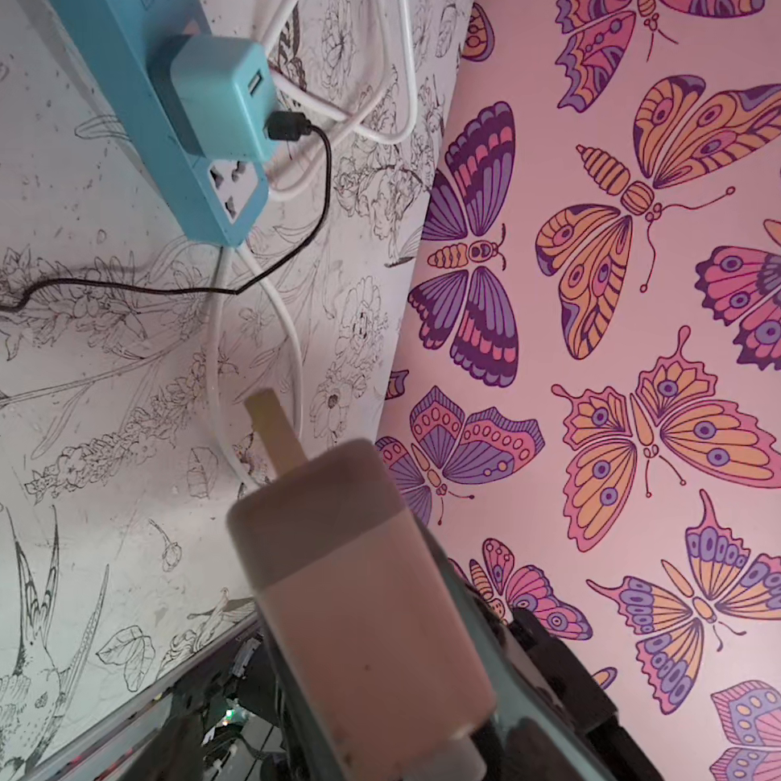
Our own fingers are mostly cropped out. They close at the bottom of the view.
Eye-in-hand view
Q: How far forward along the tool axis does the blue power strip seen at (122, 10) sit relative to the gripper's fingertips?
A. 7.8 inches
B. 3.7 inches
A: A. 7.8 inches
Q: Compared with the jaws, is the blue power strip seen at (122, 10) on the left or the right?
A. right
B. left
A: B. left
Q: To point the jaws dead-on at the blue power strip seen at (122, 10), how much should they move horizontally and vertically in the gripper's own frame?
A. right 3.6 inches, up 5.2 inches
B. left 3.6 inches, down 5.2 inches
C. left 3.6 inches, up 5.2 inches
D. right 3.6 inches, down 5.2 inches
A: C. left 3.6 inches, up 5.2 inches
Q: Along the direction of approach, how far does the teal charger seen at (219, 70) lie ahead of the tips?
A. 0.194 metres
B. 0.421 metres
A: A. 0.194 metres
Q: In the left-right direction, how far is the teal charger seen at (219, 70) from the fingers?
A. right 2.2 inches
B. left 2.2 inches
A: B. left 2.2 inches
